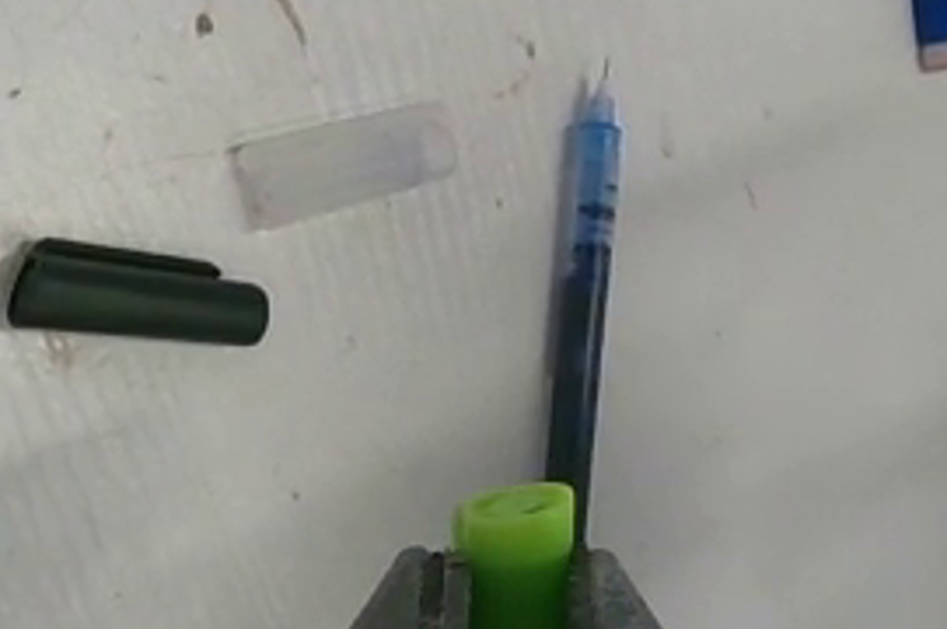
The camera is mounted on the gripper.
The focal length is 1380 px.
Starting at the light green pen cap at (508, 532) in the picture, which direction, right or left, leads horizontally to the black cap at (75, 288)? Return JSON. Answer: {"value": "left"}
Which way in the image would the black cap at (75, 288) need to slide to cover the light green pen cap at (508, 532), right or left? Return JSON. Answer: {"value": "right"}
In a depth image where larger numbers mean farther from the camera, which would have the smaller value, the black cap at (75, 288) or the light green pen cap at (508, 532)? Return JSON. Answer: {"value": "the light green pen cap"}
